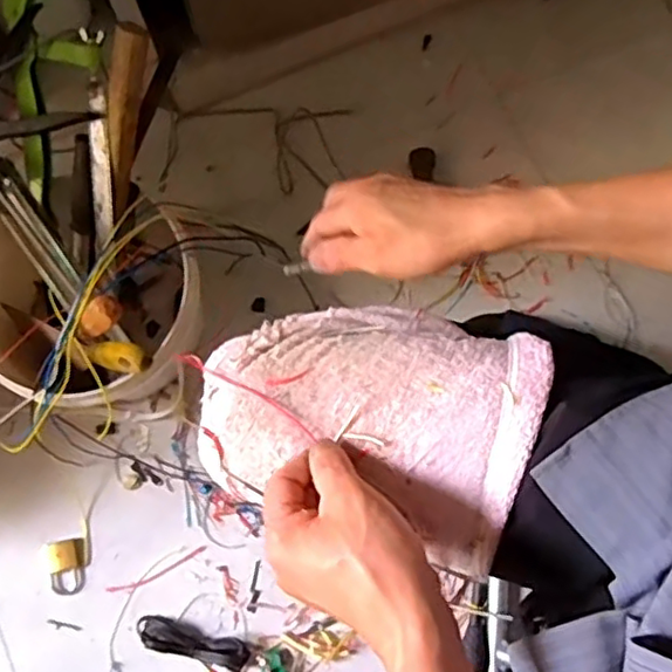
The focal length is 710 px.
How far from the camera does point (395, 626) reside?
0.356 m

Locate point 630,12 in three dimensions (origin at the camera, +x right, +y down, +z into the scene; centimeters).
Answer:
(37.8, -41.6, 90.9)

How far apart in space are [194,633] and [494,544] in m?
0.462

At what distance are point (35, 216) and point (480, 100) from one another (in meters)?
0.553

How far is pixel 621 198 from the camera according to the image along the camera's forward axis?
1.362ft

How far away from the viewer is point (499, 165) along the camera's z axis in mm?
897

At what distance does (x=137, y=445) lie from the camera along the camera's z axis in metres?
0.816

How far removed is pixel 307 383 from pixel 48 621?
51.3cm

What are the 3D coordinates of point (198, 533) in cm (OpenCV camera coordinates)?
(-15.5, 22.3, 79.9)

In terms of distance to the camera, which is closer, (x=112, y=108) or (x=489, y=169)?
(x=112, y=108)

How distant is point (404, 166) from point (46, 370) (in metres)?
0.491

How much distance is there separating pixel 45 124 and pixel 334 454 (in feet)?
1.455

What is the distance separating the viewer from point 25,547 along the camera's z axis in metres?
0.790

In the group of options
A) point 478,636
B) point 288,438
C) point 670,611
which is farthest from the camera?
point 478,636

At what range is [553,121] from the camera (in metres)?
0.899

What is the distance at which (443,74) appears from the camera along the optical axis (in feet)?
2.970

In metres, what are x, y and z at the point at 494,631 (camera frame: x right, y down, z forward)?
(0.169, 0.315, 0.756)

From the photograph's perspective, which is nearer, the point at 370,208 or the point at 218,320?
the point at 370,208

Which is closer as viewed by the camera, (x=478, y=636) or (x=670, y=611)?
(x=670, y=611)

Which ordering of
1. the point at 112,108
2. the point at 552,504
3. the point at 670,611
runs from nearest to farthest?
the point at 670,611
the point at 552,504
the point at 112,108

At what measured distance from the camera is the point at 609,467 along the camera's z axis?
0.405 meters

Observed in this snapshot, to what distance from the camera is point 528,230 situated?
0.436 metres

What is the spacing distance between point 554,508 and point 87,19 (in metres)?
0.744
